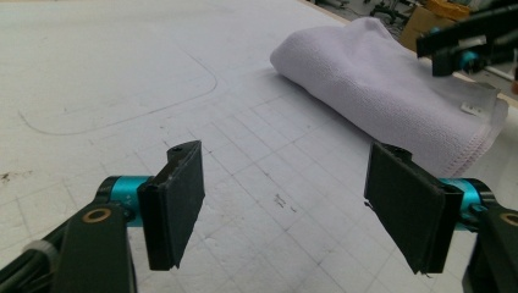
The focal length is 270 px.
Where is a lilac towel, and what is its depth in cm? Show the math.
Position in the image: (347, 62)
Endpoints: (302, 31), (488, 147)
Size in the image = sqrt((488 - 302)**2 + (147 - 31)**2) = 219 px
Real size ~ 17.4 cm
Distance = focal length * real size / size in the image = 270 * 17.4 / 219 = 21.5 cm
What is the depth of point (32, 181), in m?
0.138
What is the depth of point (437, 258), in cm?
6.8
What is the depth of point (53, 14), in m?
0.274
